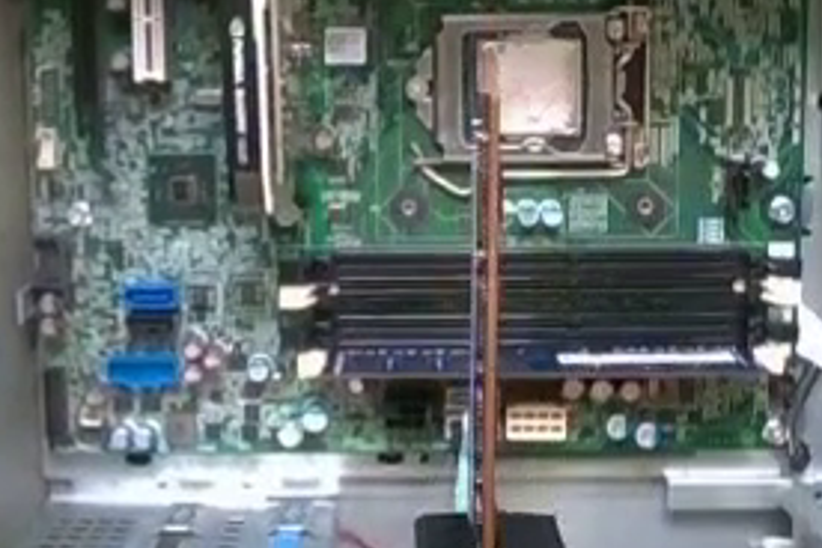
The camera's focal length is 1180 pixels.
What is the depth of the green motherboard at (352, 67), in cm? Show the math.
Actual span ~ 24.3 cm
Edges: (31, 67), (802, 67)
Span in pixels = 802 - 31 = 771 px
Distance = focal length * actual span / span in pixels = 1180 * 24.3 / 771 = 37.2 cm
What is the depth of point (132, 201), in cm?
37.6
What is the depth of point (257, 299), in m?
0.379
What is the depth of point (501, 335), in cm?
36.6
